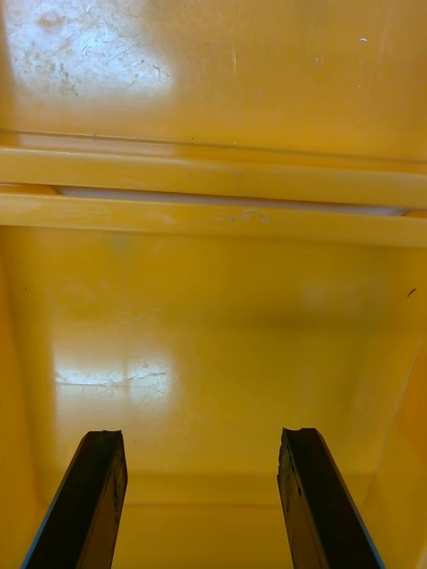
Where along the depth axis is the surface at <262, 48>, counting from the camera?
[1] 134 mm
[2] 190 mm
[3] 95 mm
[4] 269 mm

2

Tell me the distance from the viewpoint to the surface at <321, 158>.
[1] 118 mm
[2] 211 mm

2

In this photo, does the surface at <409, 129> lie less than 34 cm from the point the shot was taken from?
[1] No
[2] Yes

2

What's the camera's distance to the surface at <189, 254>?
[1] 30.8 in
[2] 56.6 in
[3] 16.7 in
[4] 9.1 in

4

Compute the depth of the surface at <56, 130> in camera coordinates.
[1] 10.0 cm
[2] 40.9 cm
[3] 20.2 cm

3

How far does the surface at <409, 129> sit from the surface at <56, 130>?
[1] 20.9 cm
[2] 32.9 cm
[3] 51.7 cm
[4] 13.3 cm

1

